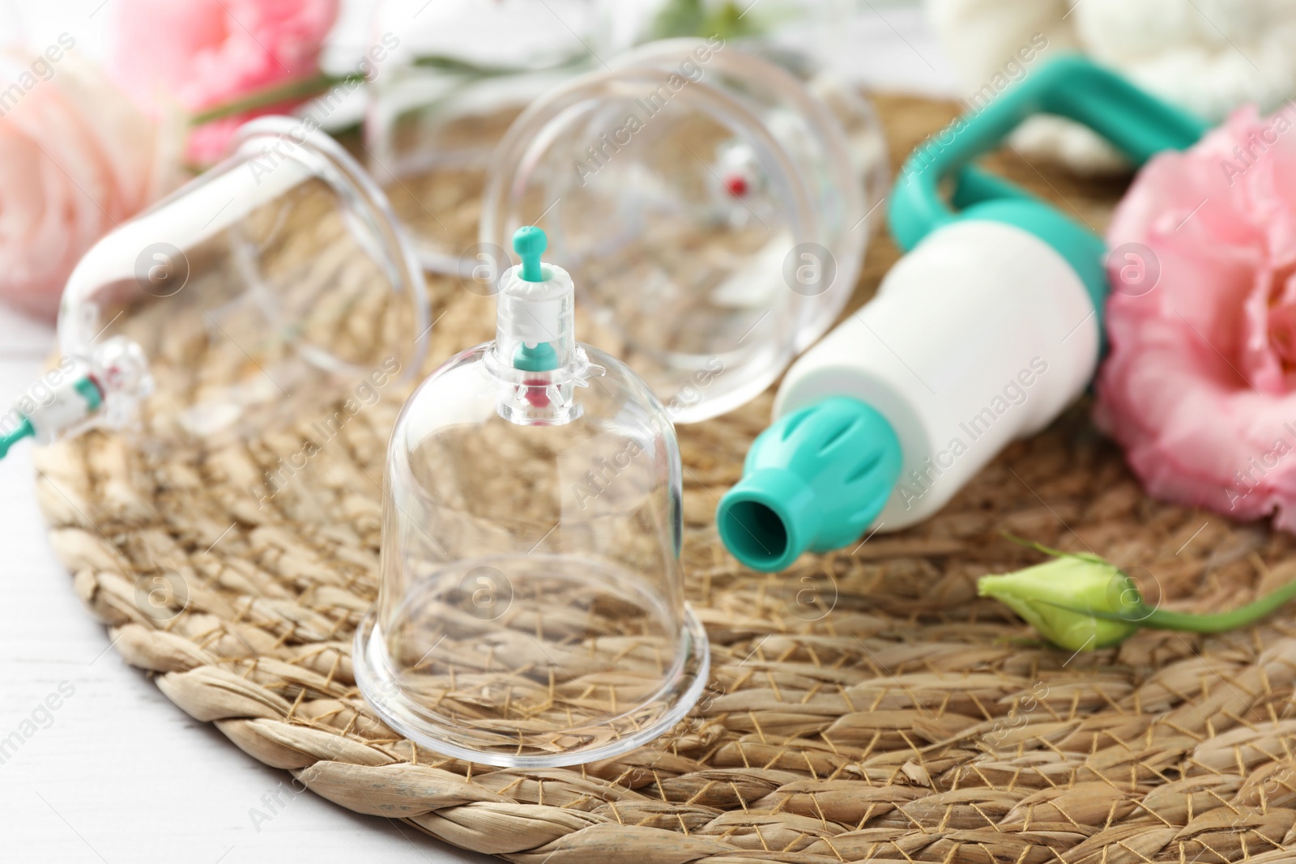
Operator: What's the distance from my viewpoint to the teal pump nozzle? Use cm. Round it.
Robot: 32 cm
Operator: What's the distance from my viewpoint to the clear plastic cupping cup at pixel 531,551? Use cm. Round it.
Robot: 33 cm
Operator: What's the distance from my viewpoint to the teal pump handle? Use cm. Round it.
Robot: 37 cm
Operator: What's the distance from my viewpoint to the white pump body? Use cm. Round it.
Robot: 34 cm
Operator: What's the distance from my viewpoint to the spot at 1268,35? Use cm. Round it.
Robot: 41 cm
